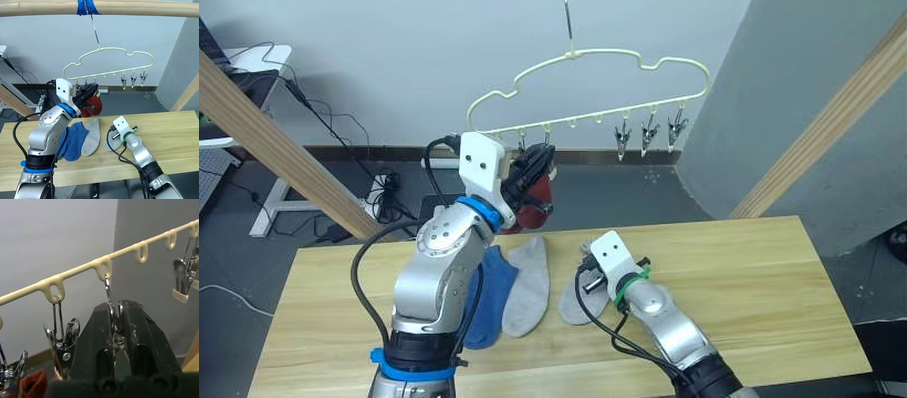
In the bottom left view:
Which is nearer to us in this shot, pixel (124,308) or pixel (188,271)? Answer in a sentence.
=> Pixel (124,308) sits closer.
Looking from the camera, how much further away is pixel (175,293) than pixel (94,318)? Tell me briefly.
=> 3.7 inches behind.
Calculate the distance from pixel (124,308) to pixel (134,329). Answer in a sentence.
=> The distance is about 0.8 inches.
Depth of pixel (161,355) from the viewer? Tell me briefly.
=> Roughly 2.4 inches.
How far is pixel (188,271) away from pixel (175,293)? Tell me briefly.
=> Best guess: 1.2 inches.
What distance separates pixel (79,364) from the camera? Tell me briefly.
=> 2.5 inches or so.
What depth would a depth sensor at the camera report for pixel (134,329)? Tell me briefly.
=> About 2.8 inches.
